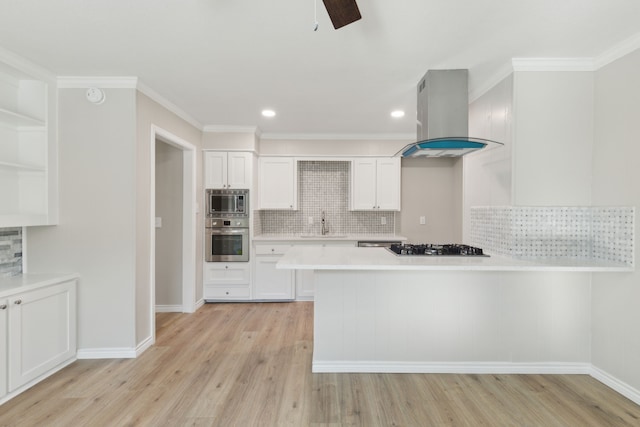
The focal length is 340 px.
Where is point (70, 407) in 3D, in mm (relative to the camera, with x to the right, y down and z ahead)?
(-1639, 1274, 2244)

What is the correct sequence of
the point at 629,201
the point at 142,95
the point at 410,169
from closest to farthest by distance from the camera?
the point at 629,201 < the point at 142,95 < the point at 410,169

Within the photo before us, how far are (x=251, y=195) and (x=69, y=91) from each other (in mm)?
2245

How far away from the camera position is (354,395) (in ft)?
7.78

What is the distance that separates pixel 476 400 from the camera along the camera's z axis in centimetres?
231

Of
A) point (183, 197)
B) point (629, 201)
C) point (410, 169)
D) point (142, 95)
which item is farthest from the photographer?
point (410, 169)

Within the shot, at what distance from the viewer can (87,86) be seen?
292 cm

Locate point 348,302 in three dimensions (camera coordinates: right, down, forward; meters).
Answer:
(0.23, 0.71, 2.72)

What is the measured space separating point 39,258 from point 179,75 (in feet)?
6.45

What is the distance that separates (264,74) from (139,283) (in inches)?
83.5

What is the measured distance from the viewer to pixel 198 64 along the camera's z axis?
266 centimetres

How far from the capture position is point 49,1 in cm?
187

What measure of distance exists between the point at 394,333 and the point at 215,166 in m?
3.18

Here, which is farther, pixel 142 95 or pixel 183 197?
pixel 183 197

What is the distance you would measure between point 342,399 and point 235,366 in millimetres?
986

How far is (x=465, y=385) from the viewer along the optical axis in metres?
2.50

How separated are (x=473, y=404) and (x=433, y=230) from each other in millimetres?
3264

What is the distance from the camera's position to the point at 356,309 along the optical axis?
2.72 m

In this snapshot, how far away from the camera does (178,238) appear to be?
4.26 metres

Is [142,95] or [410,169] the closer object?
[142,95]

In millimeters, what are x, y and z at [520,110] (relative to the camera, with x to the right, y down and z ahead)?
(1554, -798, 2648)

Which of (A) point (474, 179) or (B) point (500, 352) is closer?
(B) point (500, 352)

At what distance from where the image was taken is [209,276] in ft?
15.2
